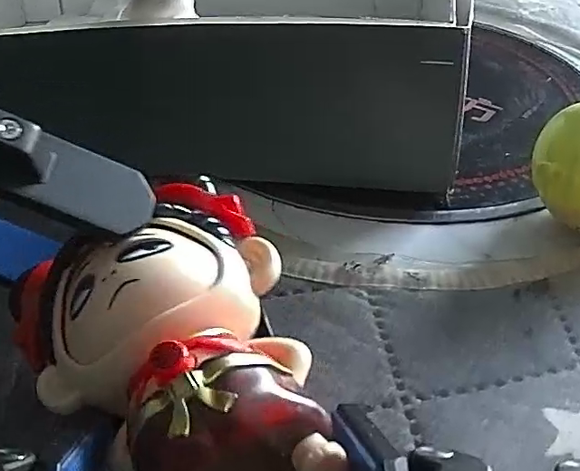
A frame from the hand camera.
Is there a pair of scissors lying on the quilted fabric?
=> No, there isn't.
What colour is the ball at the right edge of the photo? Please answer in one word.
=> Green
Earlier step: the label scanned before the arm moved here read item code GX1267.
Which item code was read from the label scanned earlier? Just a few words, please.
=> Item code GX1267
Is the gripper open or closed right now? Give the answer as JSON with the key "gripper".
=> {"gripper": "open"}
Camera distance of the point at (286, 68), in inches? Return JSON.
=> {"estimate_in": 9.4}
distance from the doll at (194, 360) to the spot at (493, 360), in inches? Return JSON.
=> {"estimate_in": 4.2}
